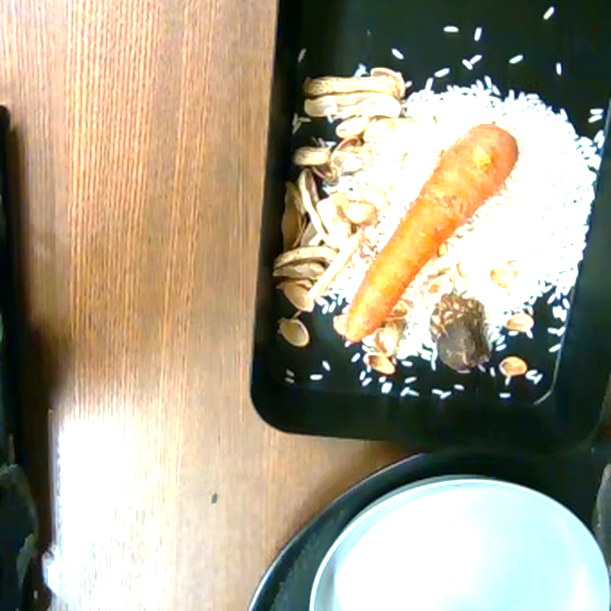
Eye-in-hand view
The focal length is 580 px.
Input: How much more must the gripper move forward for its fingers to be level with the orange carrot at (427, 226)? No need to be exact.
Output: Approx. 21 centimetres.
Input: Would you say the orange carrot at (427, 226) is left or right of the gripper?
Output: That's right.
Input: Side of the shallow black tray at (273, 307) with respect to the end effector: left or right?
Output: That's left.
